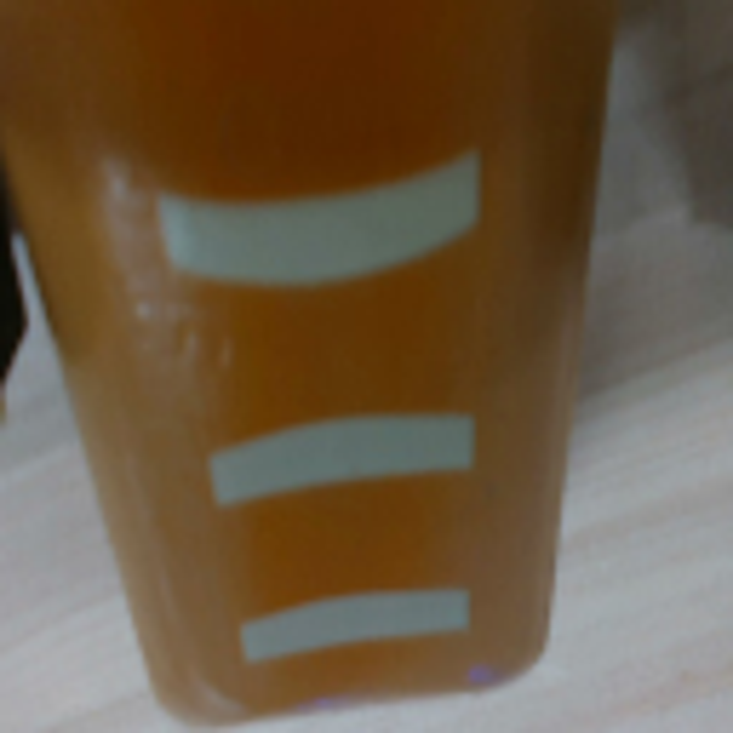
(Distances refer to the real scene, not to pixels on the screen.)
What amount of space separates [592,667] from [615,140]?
67mm

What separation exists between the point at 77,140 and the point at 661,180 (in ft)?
0.185

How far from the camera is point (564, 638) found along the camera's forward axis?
0.356ft

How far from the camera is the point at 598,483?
94 mm

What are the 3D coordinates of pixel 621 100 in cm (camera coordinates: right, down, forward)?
(2.5, -1.9, 7.0)

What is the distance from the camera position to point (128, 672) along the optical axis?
105 millimetres

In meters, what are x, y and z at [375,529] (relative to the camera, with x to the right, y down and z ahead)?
(0.001, 0.013, 0.074)

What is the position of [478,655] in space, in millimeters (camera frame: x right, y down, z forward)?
(11, 21, 68)

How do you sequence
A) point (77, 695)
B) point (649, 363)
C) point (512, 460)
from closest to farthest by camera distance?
point (512, 460)
point (649, 363)
point (77, 695)

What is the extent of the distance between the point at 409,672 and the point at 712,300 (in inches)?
1.85

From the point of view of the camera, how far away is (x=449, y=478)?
6.4cm

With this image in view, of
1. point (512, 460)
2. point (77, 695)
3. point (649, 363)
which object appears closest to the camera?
point (512, 460)

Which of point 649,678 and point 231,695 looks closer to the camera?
point 231,695

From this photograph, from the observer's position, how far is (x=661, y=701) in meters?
0.116

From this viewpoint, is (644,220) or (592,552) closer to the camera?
(644,220)

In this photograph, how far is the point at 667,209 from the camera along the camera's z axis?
0.076 m

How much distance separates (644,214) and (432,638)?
0.040 meters

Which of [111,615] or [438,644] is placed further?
[111,615]

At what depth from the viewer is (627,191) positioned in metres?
0.075

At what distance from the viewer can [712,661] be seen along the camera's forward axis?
11.2cm

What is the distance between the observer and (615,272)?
79 mm

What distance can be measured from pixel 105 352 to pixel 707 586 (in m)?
0.088

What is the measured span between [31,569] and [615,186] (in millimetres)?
81
